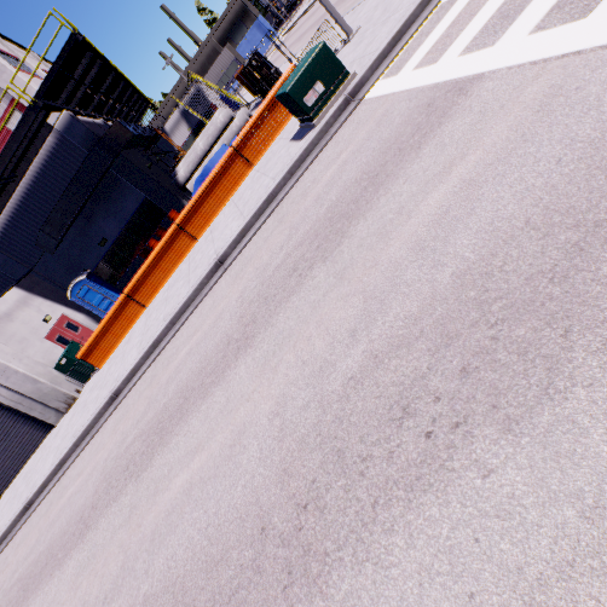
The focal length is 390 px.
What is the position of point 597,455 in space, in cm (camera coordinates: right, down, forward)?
(153, 80, 215)

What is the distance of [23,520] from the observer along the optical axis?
11066mm

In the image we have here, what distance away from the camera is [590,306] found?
2644 millimetres

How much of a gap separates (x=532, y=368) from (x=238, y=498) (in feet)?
10.3

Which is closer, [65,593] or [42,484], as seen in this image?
[65,593]

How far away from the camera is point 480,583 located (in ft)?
7.06

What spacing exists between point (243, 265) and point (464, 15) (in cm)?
614

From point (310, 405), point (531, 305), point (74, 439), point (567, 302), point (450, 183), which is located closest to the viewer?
point (567, 302)

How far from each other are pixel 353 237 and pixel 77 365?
1403 cm

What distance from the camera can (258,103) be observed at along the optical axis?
93.1 ft

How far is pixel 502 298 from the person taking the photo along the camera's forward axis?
3.17m

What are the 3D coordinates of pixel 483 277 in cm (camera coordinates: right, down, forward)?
(150, -21, 344)

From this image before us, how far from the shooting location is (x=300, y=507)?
3395 mm

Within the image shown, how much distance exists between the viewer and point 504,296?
316 cm

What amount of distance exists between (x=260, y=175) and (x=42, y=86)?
1083 cm

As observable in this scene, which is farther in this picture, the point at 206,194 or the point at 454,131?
the point at 206,194

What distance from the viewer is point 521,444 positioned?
243 cm

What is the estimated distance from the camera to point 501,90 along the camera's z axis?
4961mm

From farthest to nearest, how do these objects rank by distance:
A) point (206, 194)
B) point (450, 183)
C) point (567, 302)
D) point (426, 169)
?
point (206, 194)
point (426, 169)
point (450, 183)
point (567, 302)

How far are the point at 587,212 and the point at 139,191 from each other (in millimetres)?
20790

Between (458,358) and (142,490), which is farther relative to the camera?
(142,490)

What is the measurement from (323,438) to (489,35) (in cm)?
623

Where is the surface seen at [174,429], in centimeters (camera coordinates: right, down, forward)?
(-226, 221, 647)
